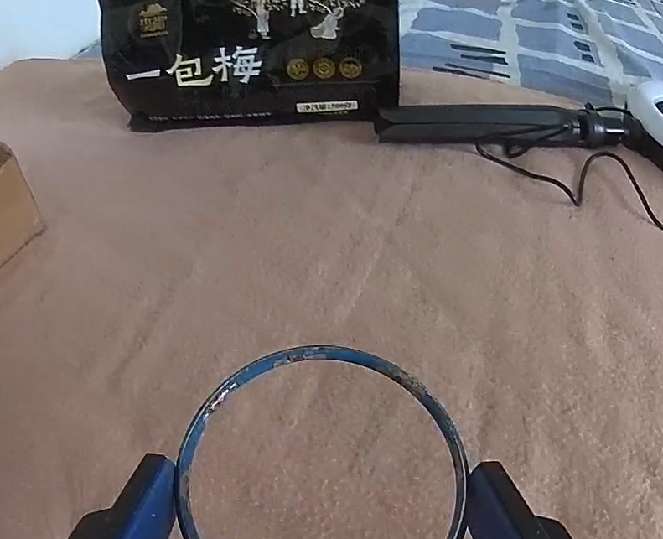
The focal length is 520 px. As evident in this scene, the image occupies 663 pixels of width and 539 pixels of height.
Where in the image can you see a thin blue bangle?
(313, 355)

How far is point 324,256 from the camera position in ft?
0.954

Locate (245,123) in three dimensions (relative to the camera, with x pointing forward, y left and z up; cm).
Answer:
(40.7, 6.9, 12.0)

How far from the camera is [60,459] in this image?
20.2 centimetres

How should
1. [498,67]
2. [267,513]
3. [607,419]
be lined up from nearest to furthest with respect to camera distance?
[267,513], [607,419], [498,67]

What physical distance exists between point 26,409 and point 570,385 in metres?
0.270

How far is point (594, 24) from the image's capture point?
27.18 inches

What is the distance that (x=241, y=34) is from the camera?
36.6 centimetres

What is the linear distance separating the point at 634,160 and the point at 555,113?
0.082 metres

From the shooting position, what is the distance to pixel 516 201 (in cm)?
32.6

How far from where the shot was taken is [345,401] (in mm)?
223

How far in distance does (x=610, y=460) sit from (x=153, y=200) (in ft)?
1.033

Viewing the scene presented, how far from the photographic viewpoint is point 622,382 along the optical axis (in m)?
0.223

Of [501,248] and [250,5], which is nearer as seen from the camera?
[501,248]

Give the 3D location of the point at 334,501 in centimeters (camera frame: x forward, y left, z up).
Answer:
(18.9, -0.2, -9.1)

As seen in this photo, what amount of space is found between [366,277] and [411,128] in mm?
142

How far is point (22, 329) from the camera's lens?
0.260 metres

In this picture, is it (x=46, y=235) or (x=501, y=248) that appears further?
(x=46, y=235)
